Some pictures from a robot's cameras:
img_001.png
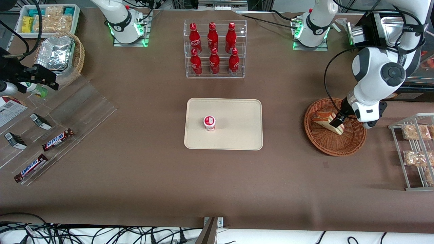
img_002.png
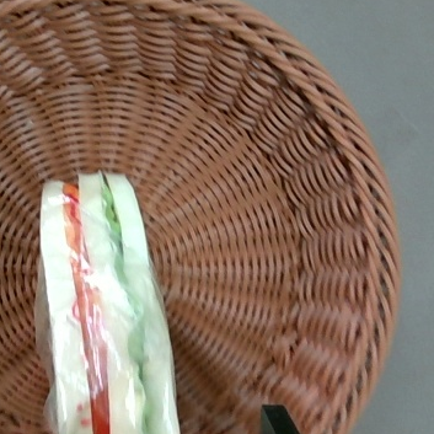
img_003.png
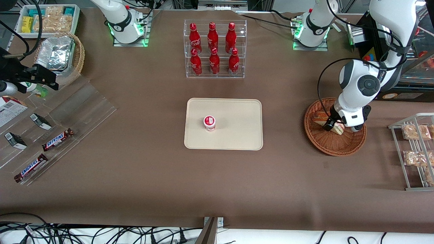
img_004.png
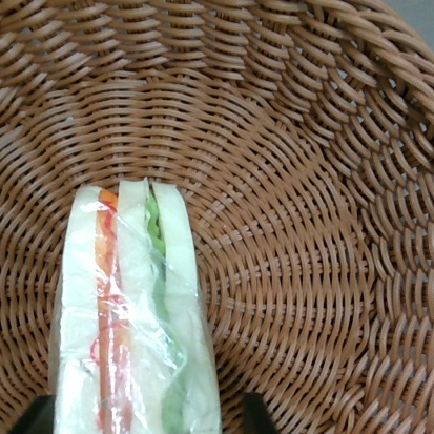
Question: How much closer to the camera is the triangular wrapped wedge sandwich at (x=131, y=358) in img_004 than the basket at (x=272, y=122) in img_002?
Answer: 12.7 centimetres.

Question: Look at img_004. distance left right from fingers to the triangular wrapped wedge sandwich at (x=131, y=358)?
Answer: Left 0.2 centimetres.

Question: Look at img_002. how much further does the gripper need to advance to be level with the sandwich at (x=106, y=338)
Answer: Approximately 3.6 centimetres.

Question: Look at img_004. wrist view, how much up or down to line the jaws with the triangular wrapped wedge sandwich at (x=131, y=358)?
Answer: Up 2.6 centimetres.

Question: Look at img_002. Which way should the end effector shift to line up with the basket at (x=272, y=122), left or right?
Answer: Right.

